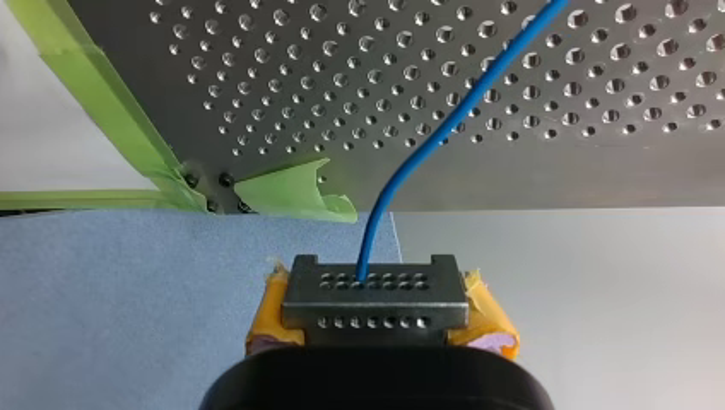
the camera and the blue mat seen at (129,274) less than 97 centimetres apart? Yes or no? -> yes
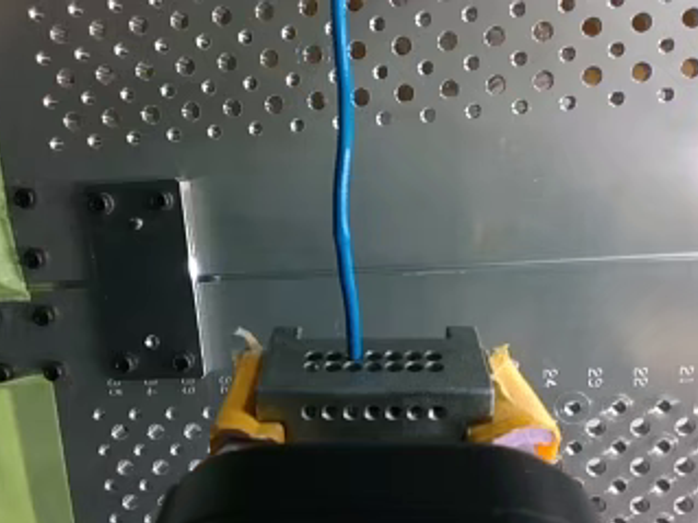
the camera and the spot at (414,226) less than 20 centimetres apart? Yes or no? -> no
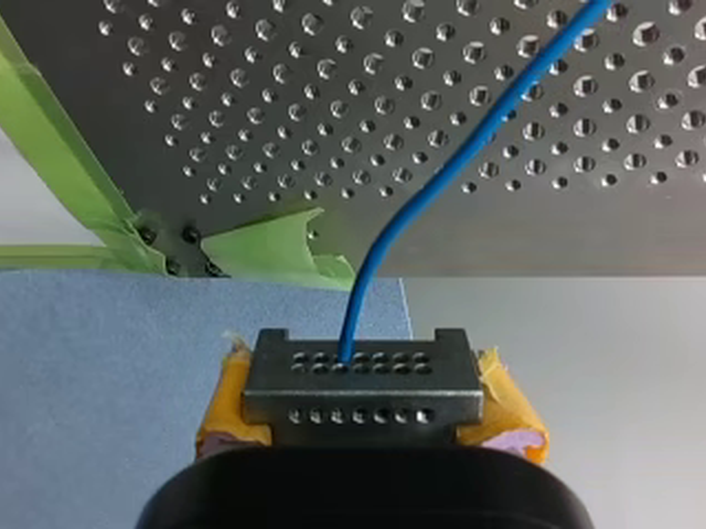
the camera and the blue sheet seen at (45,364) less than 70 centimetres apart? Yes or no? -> yes
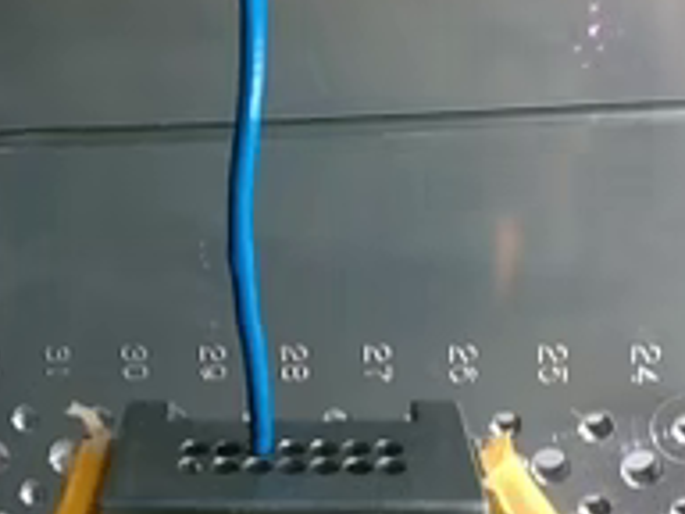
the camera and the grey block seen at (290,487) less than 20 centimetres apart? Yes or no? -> yes
